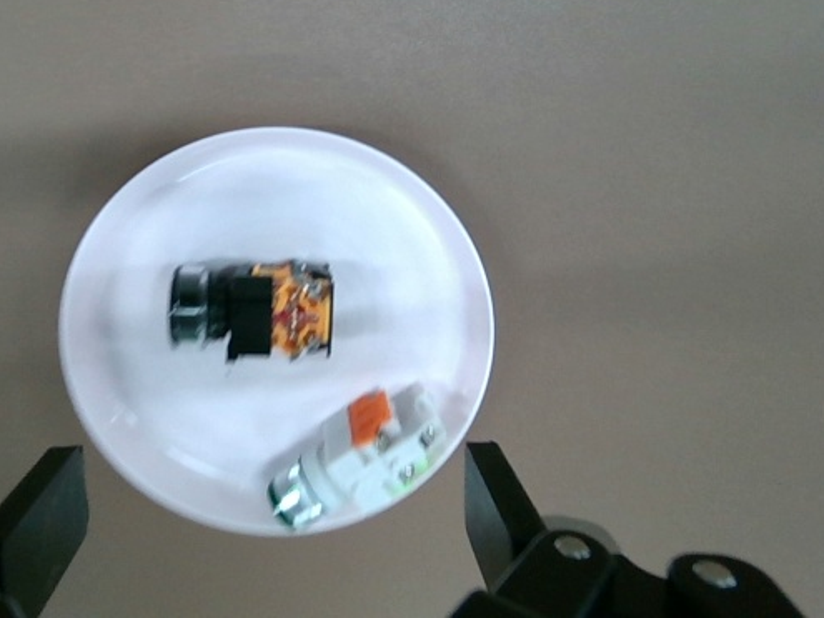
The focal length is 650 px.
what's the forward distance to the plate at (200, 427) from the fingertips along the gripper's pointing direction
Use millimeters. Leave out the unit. 129
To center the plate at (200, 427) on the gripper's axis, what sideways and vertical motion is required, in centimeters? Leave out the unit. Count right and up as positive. (-4.2, -5.1)
